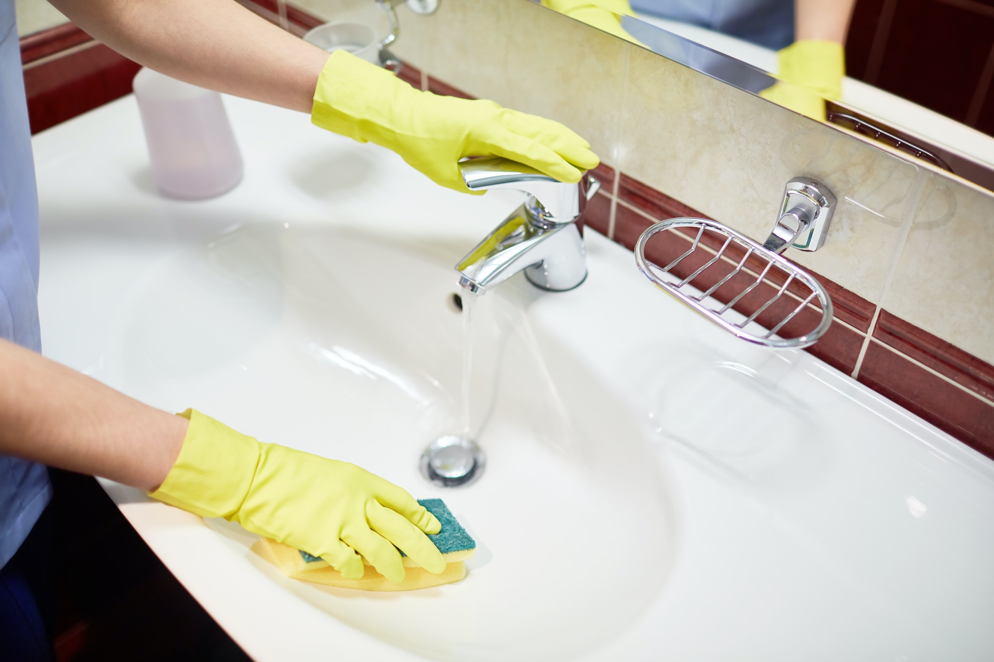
How far back from the lens is the pink plastic bottle (centimetres)? Round it. Leave out the unit.
Answer: 96
Depth-wise, how much farther is the sink drain stopper at 452,461 than the cleaning sponge at 372,578 (centimetres)? Round it. Leave out the unit.
Answer: 17
If you measured straight from the cleaning sponge at 372,578 to the point at 542,551 with a ruler, what would you get (centimetres)? Round it. Leave out the unit.
Answer: 15
Is the wire soap dish at 748,269 nearer than 100 cm to the camera or not? (Y/N)
Answer: Y
The yellow rubber glove at 300,501: more than 100 cm from the lens or not? (Y/N)
Answer: N
